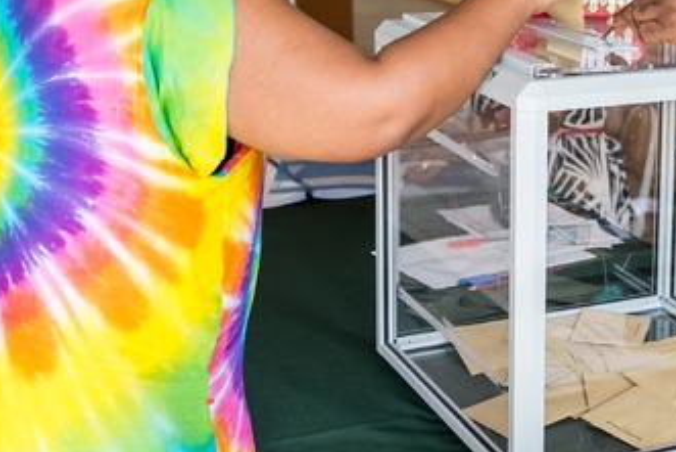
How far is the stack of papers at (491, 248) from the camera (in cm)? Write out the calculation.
Endpoints: (398, 268), (619, 239)
Actual span ≈ 25.2 cm
Apparent span = √((619 - 398)² + (268 - 239)²) = 223 px
Focal length ≈ 1240 px
Distance = focal length × actual span / apparent span = 1240 × 25.2 / 223 = 140.1 cm
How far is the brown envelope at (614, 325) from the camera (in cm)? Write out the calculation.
Endpoints: (573, 325), (648, 331)
Actual span ≈ 8.8 cm
Apparent span = √((648 - 573)² + (331 - 325)²) = 75 px
Distance = focal length × actual span / apparent span = 1240 × 8.8 / 75 = 145.5 cm
